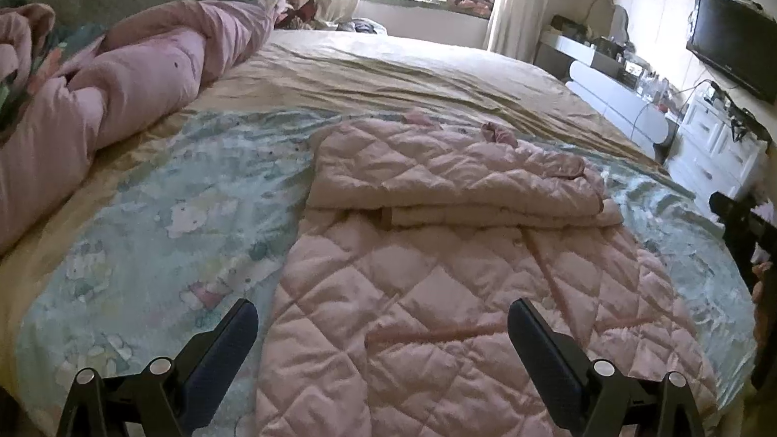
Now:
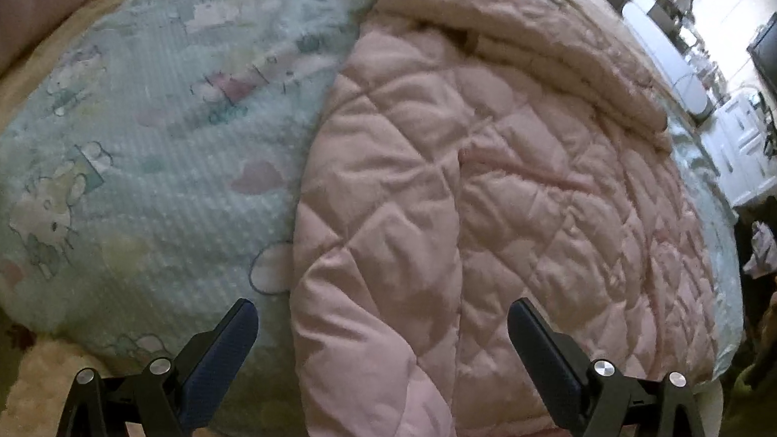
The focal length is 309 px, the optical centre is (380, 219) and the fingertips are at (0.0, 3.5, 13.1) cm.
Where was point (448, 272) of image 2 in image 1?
[355, 426]
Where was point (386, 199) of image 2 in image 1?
[308, 384]
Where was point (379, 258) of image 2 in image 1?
[304, 422]
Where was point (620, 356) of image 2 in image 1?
out of view
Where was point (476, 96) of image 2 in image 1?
[384, 278]
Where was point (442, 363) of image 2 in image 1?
out of view
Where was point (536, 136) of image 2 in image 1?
[441, 297]
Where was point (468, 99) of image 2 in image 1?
[378, 283]
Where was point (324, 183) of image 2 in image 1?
[268, 377]
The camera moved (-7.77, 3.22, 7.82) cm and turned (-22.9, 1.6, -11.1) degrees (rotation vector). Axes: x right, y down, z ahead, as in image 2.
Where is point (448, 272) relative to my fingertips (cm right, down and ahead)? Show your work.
Same point in image 1: (355, 426)
Lens distortion: too large to triangulate
Depth by eye ≈ 14.9 cm
Right of the camera = (x - centre x) × depth / focal length = (448 - 380) × 14.9 / 309 = 3.3 cm
Down from the camera = (y - centre y) × depth / focal length = (272 - 219) × 14.9 / 309 = 2.6 cm
From the fingertips = (right, down, depth) - fingertips = (3.3, 2.6, 14.9) - (0.0, 3.5, 13.1) = (3.3, -0.9, 1.8) cm
Between the fingers? no
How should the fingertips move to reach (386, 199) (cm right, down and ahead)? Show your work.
Same point in image 1: (308, 384)
Lens distortion: too large to triangulate
Depth by eye ≈ 15.1 cm
Right of the camera = (x - centre x) × depth / focal length = (386 - 380) × 15.1 / 309 = 0.3 cm
Down from the camera = (y - centre y) × depth / focal length = (199 - 219) × 15.1 / 309 = -1.0 cm
From the fingertips = (right, down, depth) - fingertips = (0.3, -1.0, 15.1) - (0.0, 3.5, 13.1) = (0.3, -4.5, 2.0) cm
Between the fingers? no
